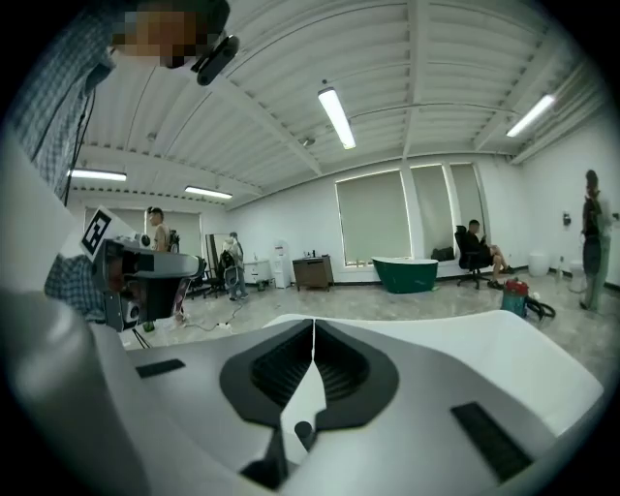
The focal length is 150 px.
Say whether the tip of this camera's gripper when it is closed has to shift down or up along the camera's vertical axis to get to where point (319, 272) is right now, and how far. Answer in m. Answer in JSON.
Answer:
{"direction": "down", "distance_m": 0.543}

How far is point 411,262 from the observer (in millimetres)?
2511

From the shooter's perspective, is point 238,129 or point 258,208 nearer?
point 238,129

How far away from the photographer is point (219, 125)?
1595mm

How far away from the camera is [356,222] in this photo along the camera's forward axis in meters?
3.53

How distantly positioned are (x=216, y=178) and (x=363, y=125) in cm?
330.8

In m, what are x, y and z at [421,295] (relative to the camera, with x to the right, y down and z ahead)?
(1.945, 0.878, 2.180)

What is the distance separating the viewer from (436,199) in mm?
2613

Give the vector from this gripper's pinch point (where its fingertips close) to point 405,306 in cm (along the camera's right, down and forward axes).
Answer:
(145.7, 88.4, 186.4)

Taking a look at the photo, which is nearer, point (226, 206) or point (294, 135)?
point (294, 135)

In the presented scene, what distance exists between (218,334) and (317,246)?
2.89 m

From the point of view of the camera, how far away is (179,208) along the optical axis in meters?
3.54

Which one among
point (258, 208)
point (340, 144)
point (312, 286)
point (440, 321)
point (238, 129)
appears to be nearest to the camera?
point (440, 321)

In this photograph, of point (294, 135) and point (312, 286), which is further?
point (312, 286)

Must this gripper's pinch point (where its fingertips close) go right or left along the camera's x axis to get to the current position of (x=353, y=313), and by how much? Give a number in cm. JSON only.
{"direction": "right", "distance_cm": 62.4}

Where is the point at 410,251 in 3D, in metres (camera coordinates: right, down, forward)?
(2.262, 0.108, 3.026)

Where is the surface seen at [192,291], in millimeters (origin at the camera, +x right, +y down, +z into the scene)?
(-3554, 1312, 3504)

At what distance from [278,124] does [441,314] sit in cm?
357.3

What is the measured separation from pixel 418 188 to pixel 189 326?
5255 millimetres

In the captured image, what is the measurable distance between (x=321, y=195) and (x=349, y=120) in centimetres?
204.6

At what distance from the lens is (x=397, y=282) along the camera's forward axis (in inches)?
98.14

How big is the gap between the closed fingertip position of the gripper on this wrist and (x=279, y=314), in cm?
252.8

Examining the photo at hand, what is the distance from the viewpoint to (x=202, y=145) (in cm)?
189.1

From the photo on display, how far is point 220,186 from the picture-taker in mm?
3309

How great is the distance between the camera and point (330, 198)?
3.62m

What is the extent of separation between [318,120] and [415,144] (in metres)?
2.20

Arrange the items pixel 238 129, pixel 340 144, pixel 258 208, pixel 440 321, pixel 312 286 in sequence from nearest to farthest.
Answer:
pixel 440 321 < pixel 238 129 < pixel 340 144 < pixel 312 286 < pixel 258 208
